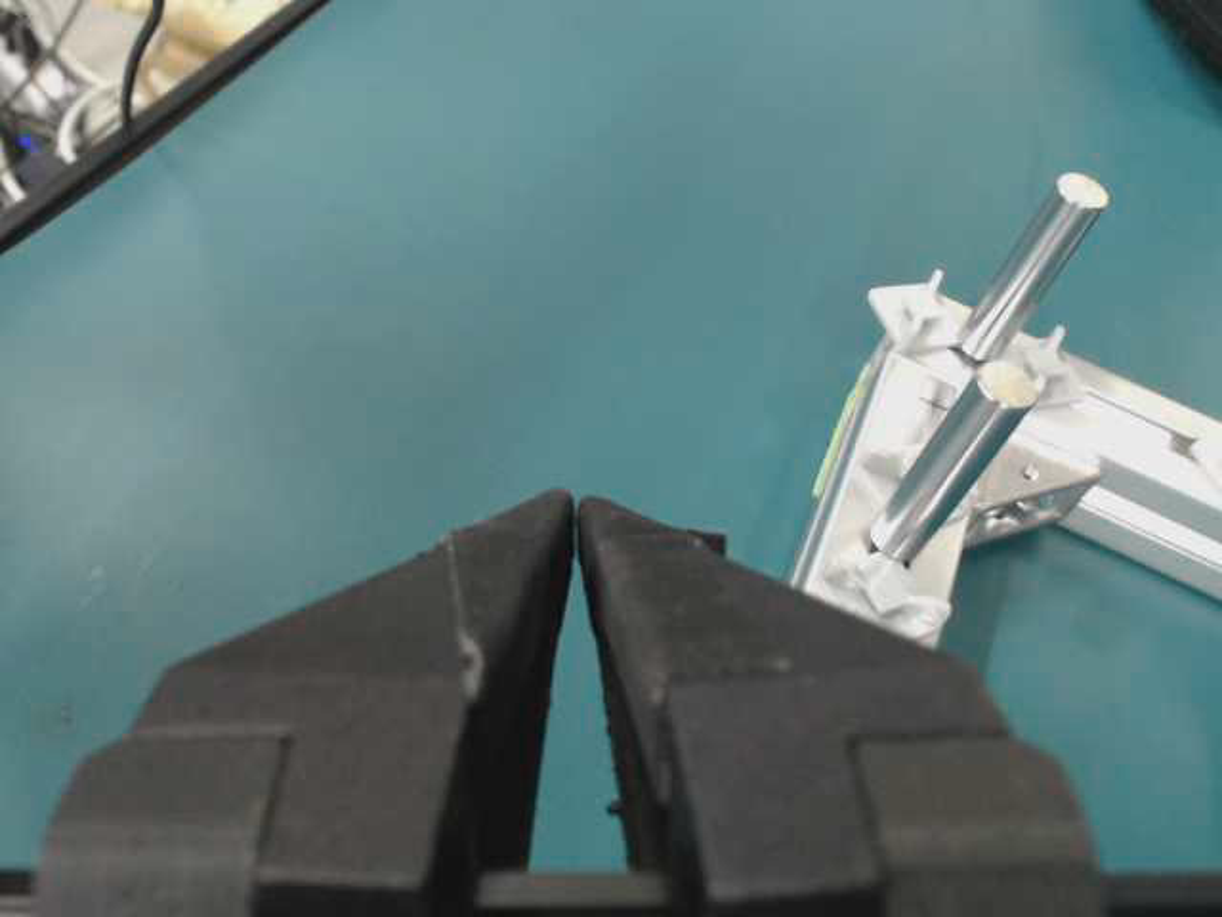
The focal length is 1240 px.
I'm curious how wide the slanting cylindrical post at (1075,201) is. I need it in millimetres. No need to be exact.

11 mm

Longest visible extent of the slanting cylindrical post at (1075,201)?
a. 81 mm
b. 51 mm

b. 51 mm

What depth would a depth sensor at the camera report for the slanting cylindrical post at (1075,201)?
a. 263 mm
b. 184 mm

a. 263 mm

